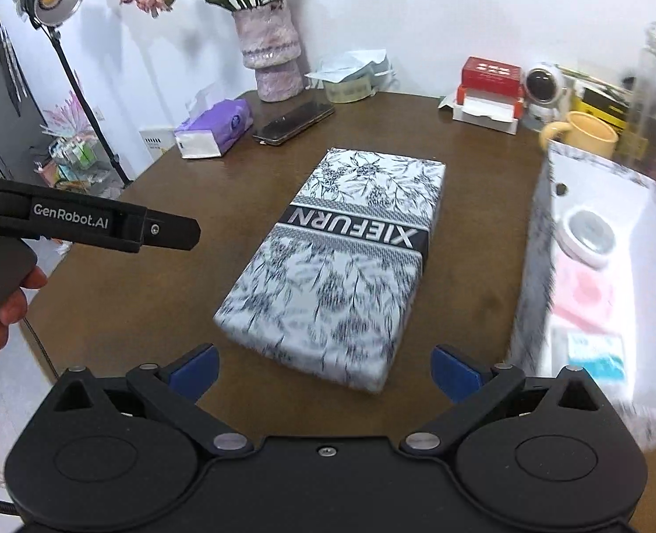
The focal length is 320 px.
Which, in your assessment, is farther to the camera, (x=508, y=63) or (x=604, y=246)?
(x=508, y=63)

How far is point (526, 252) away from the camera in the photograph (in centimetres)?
30.3

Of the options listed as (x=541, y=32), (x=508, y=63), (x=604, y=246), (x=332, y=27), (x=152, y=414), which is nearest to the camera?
(x=152, y=414)

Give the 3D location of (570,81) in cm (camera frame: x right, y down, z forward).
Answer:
(42.8, -32.6, 38.9)

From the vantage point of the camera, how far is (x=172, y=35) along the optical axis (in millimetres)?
729

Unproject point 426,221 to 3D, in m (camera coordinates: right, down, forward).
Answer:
(0.098, -0.045, 0.316)

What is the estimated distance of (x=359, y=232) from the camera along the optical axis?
1.046ft

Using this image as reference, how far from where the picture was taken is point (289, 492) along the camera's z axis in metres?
0.044

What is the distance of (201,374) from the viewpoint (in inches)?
4.18

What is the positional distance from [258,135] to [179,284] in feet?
1.021

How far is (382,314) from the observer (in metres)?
0.259

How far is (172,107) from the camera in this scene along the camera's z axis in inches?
38.49

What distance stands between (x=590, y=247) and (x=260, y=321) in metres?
0.345

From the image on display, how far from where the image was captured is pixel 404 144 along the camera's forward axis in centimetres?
47.6

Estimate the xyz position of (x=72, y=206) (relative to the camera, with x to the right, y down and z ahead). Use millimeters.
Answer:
(-95, -22, 94)

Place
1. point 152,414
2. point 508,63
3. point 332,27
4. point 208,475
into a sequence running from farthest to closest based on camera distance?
point 332,27 > point 508,63 > point 152,414 > point 208,475

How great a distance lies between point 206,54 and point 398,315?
2.957 feet

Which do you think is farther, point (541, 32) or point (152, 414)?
point (541, 32)

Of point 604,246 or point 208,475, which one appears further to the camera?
point 604,246

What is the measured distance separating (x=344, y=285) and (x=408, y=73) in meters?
0.533

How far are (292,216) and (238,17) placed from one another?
498mm

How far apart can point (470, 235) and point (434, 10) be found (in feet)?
1.491

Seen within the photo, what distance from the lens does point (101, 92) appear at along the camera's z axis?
3.548 feet
